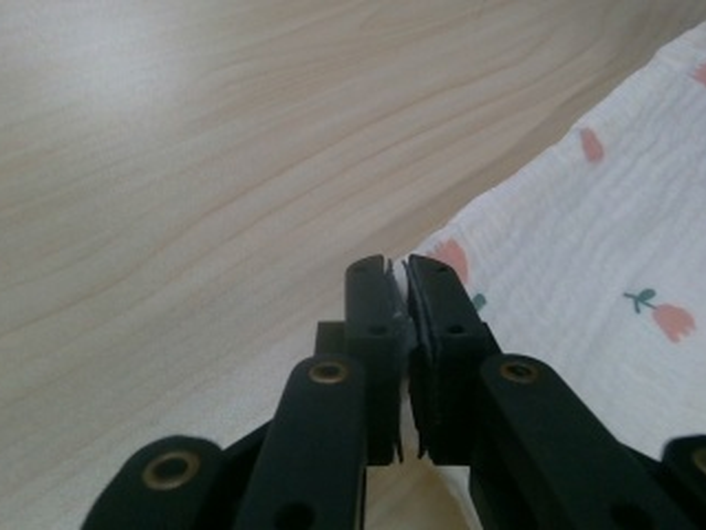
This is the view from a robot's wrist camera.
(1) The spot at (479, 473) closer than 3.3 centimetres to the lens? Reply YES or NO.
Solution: NO
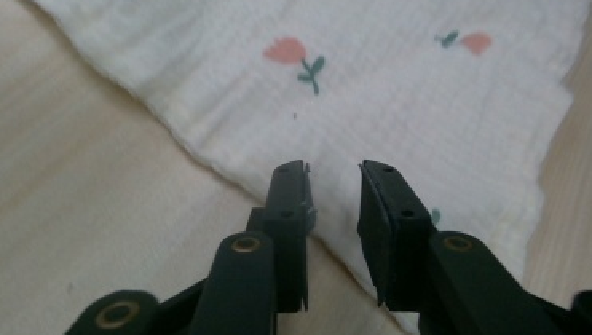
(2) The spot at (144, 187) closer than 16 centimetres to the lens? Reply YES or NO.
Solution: YES
